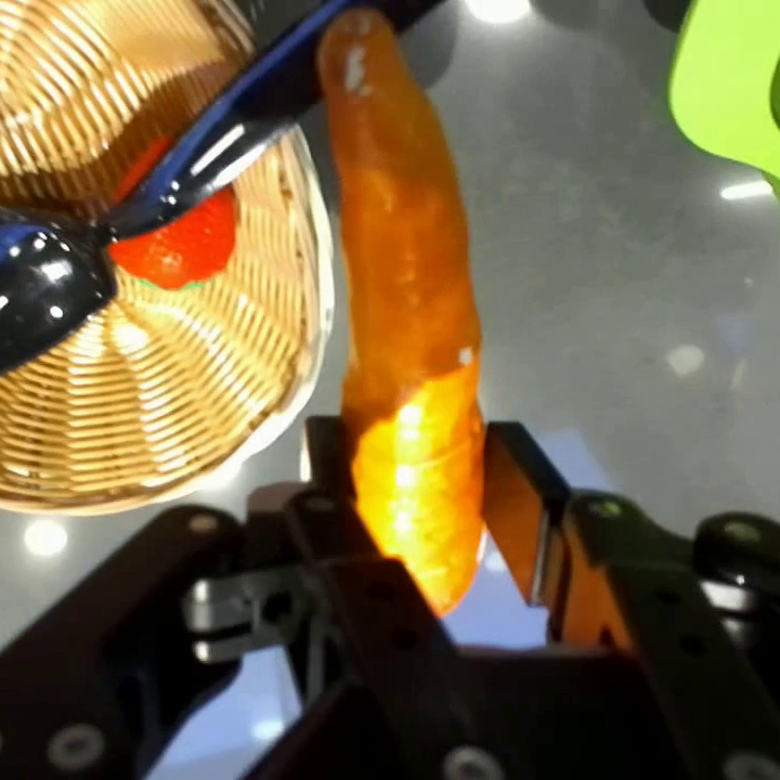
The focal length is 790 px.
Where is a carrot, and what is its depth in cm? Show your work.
Location: (413, 420)
Edge pixels: (349, 315), (474, 306)
Apparent size = sqrt((474 - 349)^2 + (315 - 306)^2) = 125 px
Actual size: about 2.4 cm
Distance from the camera = focal length * actual size / apparent size = 790 * 2.4 / 125 = 15.2 cm
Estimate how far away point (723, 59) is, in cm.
26.6
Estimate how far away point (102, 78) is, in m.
0.252
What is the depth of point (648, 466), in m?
0.519
